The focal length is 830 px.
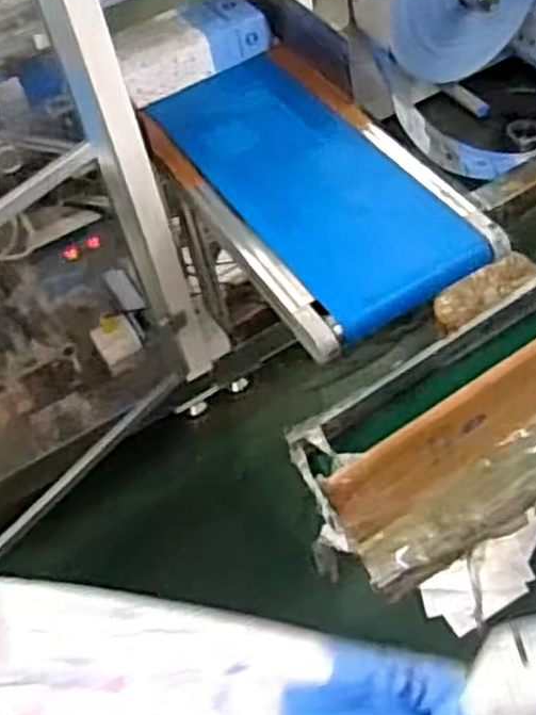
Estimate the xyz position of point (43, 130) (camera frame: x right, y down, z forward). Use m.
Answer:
(-0.405, -0.408, 1.461)

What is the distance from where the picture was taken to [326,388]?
1.95m

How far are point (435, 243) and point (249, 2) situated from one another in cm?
74.5

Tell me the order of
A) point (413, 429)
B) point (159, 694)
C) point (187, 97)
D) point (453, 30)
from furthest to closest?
point (453, 30) → point (187, 97) → point (413, 429) → point (159, 694)

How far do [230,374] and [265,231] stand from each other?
1.700ft

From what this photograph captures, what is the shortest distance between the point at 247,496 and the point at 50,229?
2.265ft

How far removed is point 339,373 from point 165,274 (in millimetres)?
535

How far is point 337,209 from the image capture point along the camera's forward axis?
142.4 cm

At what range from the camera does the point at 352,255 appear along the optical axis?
1.34m

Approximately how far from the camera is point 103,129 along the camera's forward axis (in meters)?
1.31

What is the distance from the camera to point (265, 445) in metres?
1.86

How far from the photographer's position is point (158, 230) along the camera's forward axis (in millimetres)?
1530

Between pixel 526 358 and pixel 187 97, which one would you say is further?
pixel 187 97

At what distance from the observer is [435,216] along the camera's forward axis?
1.35 metres

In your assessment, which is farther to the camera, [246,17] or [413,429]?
[246,17]

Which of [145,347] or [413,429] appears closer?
[413,429]

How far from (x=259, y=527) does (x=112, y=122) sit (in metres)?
0.92

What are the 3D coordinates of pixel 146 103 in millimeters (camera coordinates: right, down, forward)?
(-242, -503, 1599)

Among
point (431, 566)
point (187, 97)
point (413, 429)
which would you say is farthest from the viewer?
point (187, 97)

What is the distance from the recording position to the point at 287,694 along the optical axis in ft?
1.53

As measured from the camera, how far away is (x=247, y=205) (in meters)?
1.45

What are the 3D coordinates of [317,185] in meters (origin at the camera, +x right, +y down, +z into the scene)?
(0.088, -0.310, 1.464)

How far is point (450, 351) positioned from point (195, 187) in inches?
21.20
